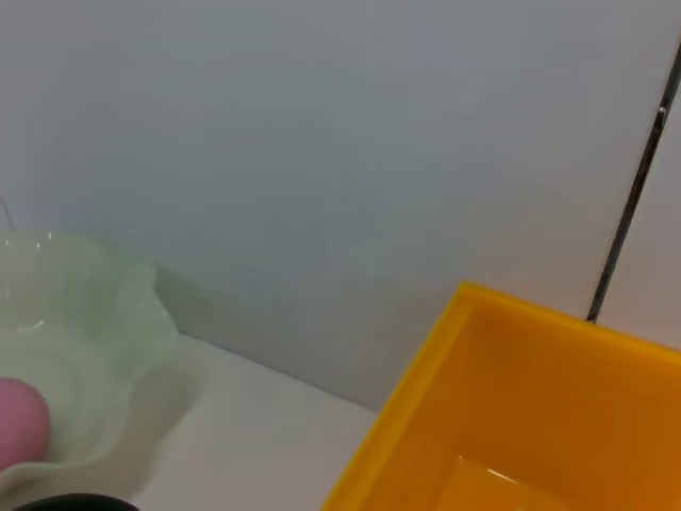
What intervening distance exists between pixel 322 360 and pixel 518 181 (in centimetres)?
17.8

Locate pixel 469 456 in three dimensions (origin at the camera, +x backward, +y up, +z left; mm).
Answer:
(-360, -110, -68)

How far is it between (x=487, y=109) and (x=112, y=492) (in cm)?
27.2

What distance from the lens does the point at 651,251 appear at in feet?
0.88

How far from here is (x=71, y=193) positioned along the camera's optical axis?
423 mm

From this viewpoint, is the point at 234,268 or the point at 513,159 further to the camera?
the point at 234,268

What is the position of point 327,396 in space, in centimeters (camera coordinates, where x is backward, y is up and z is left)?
(-40.4, -8.7, 1.3)

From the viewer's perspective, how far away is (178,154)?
35.7 centimetres

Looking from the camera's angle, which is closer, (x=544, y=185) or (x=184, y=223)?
(x=544, y=185)

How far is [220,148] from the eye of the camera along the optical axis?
339mm

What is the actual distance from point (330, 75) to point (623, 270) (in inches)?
6.03

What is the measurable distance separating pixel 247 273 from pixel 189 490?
0.405 ft

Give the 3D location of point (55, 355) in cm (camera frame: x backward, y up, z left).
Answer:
(-42.1, -6.3, 18.9)

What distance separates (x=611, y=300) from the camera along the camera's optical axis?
289mm

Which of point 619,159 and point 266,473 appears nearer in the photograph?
point 619,159

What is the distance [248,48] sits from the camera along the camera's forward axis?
0.975 feet

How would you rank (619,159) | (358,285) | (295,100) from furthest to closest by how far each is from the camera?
(358,285), (295,100), (619,159)

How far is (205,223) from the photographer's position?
378 millimetres

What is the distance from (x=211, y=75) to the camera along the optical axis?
1.036 feet

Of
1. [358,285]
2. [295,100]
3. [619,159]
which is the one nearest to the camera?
[619,159]

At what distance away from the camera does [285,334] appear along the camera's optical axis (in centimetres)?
39.9

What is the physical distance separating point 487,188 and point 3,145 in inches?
12.88

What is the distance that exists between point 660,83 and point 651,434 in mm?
160
